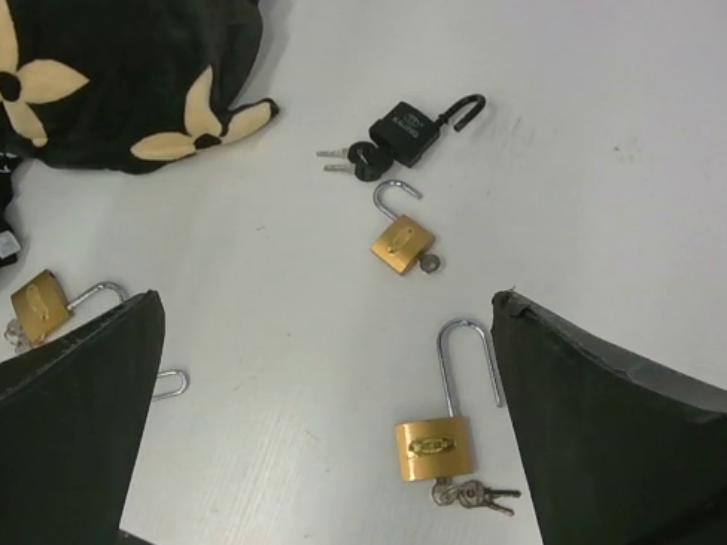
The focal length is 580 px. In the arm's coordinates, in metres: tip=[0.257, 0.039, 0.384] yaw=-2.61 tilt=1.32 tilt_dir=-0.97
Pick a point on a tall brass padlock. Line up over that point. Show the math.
Tall brass padlock: at (435, 447)
Where the gripper would land: (442, 436)
Gap right in the picture ≈ -0.006 m
Gap up in the picture ≈ -0.008 m
Picture right, in the arm's axes = (cos(yaw), sin(yaw)) = (cos(-2.61), sin(-2.61)) = (-0.862, -0.507)
Picture up, in the arm's axes = (-sin(yaw), cos(yaw)) = (0.507, -0.862)
Move = gap right × picture right + gap up × picture up = -0.006 × (-0.862, -0.507) + (-0.008) × (0.507, -0.862) = (0.001, 0.010) m
Target = tip + move = (0.257, 0.039) + (0.001, 0.010) = (0.258, 0.049) m
Length of the move = √(0.001² + 0.010²) = 0.010 m
Lined up before the move (within 0.02 m)? 0.010 < 0.02, so yes
